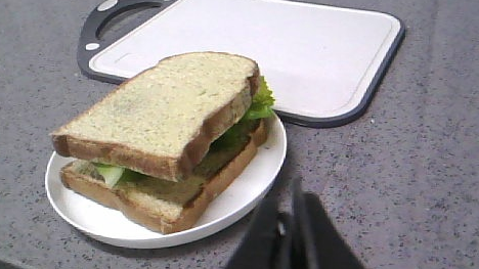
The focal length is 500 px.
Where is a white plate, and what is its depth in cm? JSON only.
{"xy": [97, 221], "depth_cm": 35.8}
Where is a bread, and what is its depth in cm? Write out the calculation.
Pixel: (198, 93)
Endpoints: (108, 163), (252, 61)
Apparent span = √((252 − 108)² + (163 − 61)²) = 176 px
Real span ≈ 13.7 cm
Distance = focal length × real span ÷ apparent span = 500 × 13.7 ÷ 176 = 38.9 cm
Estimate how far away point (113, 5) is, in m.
0.644
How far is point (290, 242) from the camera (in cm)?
9.4
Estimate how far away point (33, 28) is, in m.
0.643
